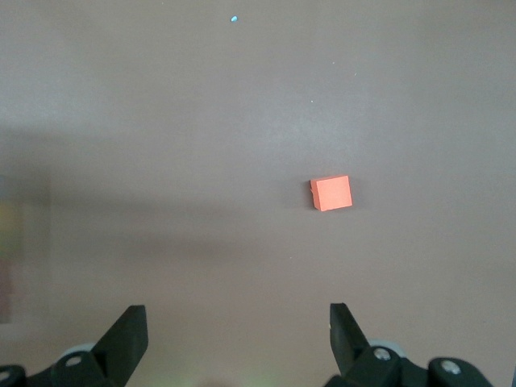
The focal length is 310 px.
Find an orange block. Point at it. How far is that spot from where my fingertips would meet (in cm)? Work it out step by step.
Where the fingertips would meet: at (239, 308), depth ≈ 16.4 cm
Orange block: at (332, 191), depth ≈ 59.4 cm
Ahead = object depth − fingertip depth = 59.4 − 16.4 = 43.0 cm
Right of the fingertips ≈ 14.9 cm
Down from the fingertips ≈ -6.6 cm
Distance = √(ahead² + right² + down²) = √(43.0² + 14.9² + (-6.6)²) = 46.0 cm
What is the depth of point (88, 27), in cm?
60.4
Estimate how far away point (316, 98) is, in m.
0.63
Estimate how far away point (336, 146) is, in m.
0.64
